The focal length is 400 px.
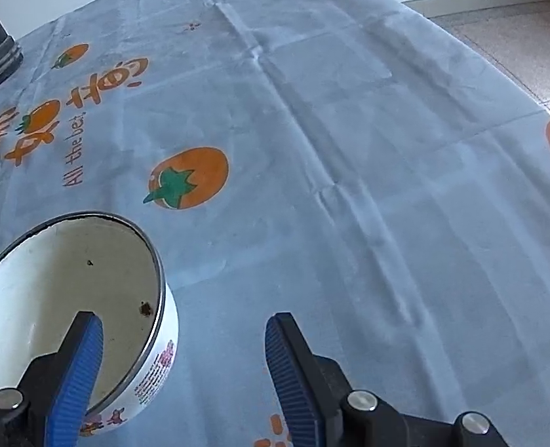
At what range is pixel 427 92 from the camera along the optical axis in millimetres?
259

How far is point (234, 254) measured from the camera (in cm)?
20.5

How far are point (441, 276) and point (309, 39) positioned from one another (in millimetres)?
246

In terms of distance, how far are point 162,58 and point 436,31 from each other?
263 millimetres

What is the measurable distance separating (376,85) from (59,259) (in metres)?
0.236

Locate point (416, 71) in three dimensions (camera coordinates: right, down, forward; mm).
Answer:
(111, -111, 276)

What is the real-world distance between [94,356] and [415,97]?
24.8 cm

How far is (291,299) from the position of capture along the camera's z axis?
18.4 centimetres

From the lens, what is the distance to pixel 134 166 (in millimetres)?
264

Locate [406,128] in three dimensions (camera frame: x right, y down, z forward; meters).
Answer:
(0.085, -0.058, 0.241)

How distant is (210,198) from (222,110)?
88 millimetres

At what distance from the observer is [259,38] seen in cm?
35.1

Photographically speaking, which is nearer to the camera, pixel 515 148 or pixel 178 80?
pixel 515 148

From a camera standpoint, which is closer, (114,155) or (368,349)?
(368,349)

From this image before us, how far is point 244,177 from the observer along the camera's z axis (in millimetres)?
239

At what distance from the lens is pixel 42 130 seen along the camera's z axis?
13.05 inches

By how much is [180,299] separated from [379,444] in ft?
0.468

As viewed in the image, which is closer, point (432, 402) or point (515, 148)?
point (432, 402)

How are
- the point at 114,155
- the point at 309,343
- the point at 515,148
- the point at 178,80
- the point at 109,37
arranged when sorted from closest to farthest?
the point at 309,343 → the point at 515,148 → the point at 114,155 → the point at 178,80 → the point at 109,37

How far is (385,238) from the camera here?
19.6 cm

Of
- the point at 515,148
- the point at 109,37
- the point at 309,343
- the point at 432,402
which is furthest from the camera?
the point at 109,37

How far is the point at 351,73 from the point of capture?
28.8 cm

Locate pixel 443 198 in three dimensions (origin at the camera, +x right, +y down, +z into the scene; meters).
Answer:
(0.091, -0.012, 0.203)
